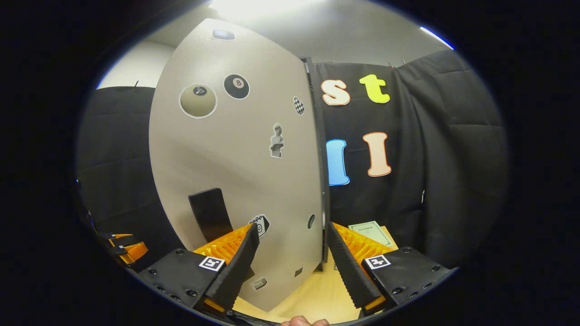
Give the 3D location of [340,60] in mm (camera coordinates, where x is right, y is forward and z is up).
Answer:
(336, 686, 815)

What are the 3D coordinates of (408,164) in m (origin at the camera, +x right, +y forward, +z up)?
(0.657, 0.618, 0.012)

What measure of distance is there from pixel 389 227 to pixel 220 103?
97.7 centimetres

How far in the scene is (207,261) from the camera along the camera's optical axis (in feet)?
0.20

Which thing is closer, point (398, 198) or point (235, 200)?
point (235, 200)

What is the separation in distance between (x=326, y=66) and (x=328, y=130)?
1.699 feet

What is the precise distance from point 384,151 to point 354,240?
0.77 metres

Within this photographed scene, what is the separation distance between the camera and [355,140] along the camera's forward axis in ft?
2.35

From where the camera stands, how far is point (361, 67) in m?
0.66

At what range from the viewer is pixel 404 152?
0.63 metres

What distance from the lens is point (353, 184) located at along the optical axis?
0.73 m

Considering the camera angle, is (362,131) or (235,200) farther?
(362,131)

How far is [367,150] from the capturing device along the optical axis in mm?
706

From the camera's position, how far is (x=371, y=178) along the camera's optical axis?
2.324 ft

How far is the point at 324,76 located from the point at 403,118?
22.05 inches

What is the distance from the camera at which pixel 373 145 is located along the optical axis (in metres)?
0.70

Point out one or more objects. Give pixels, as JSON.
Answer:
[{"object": "door", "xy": [240, 159]}]
